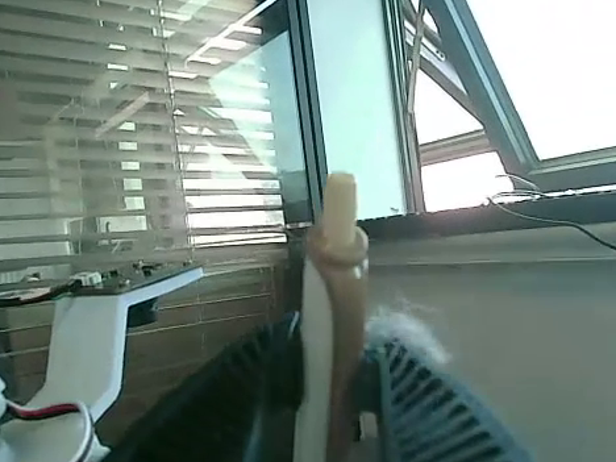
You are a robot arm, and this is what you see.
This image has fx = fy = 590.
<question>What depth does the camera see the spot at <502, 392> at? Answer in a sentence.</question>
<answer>I'd say 58.6 cm.</answer>
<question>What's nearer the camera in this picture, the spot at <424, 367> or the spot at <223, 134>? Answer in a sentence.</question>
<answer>The closer one is the spot at <424, 367>.</answer>
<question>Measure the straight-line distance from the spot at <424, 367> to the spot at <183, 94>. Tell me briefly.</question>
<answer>Around 67.1 cm.</answer>
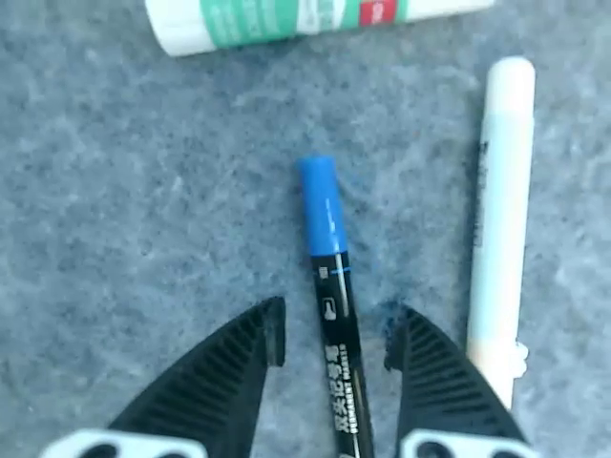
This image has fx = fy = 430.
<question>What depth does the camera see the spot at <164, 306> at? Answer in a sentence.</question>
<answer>I'd say 11.5 cm.</answer>
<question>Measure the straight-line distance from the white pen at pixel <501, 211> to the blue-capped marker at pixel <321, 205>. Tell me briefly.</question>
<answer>Around 4.5 cm.</answer>
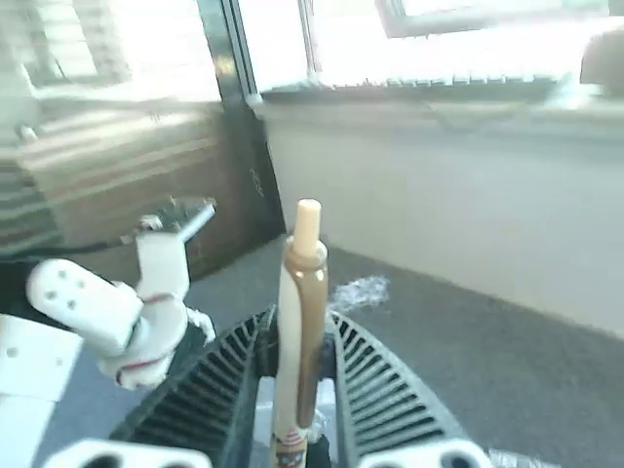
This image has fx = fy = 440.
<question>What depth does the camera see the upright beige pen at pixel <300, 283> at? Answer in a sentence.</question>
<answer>I'd say 10.6 cm.</answer>
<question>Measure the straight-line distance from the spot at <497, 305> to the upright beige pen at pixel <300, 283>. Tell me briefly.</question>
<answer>Around 51.1 cm.</answer>
